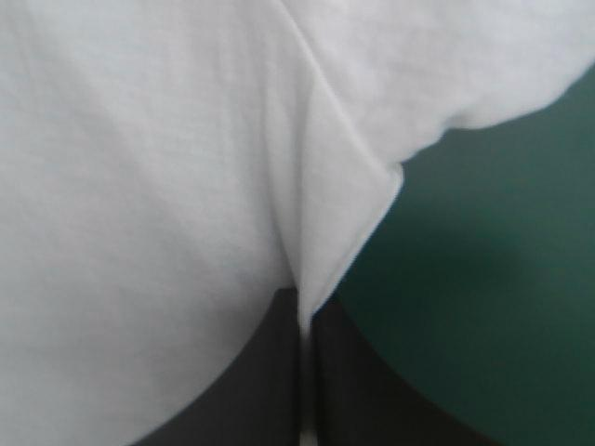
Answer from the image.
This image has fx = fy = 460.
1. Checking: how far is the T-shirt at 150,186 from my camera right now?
4.5 in
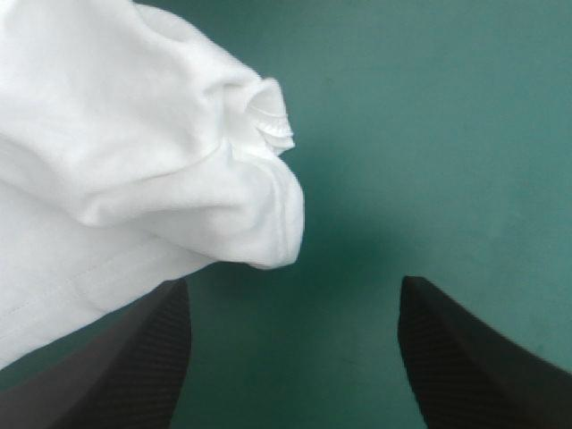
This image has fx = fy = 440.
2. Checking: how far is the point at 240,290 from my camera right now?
6.8 in
